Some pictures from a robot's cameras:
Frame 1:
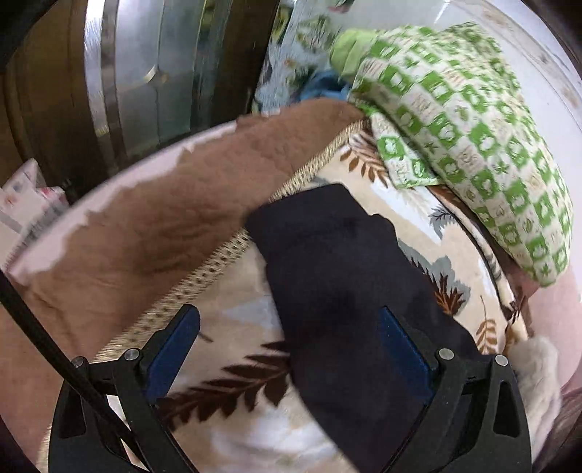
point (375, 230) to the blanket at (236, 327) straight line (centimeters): 12.6
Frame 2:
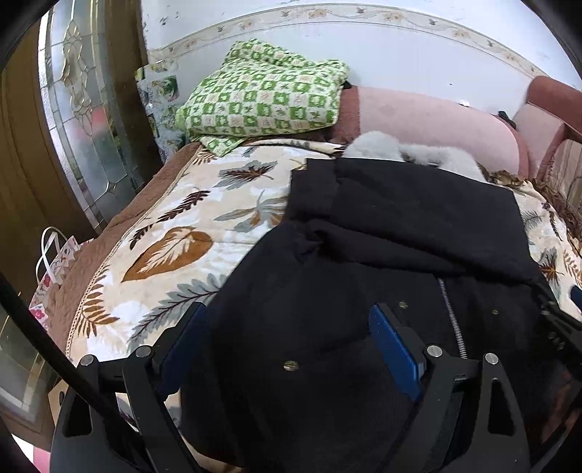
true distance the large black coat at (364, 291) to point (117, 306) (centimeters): 34.3
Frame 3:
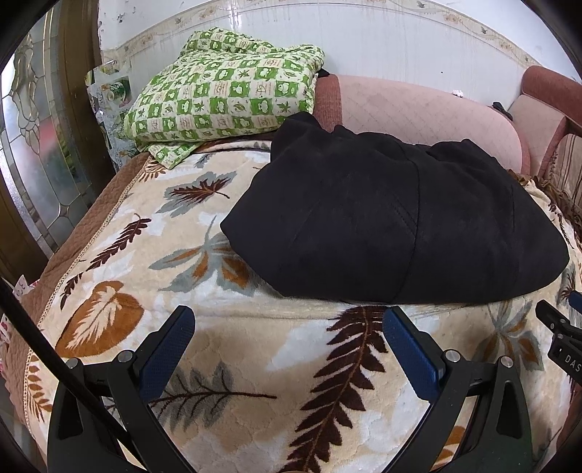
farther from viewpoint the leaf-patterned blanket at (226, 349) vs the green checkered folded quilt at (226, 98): green checkered folded quilt
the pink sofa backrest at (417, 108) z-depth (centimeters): 41.4
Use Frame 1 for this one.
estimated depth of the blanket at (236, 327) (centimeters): 14.7
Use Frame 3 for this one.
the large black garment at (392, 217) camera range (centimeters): 15.7
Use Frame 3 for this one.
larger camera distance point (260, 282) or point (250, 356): point (260, 282)
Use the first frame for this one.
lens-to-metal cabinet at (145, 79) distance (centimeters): 33.5
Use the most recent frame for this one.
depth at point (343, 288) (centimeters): 18.4
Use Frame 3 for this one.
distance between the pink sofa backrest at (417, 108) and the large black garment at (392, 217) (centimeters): 47.1
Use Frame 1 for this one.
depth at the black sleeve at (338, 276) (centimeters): 14.4
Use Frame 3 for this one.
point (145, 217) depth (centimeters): 35.2
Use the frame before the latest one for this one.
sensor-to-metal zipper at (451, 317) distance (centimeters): 20.0
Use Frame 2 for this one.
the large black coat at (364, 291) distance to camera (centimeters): 22.5
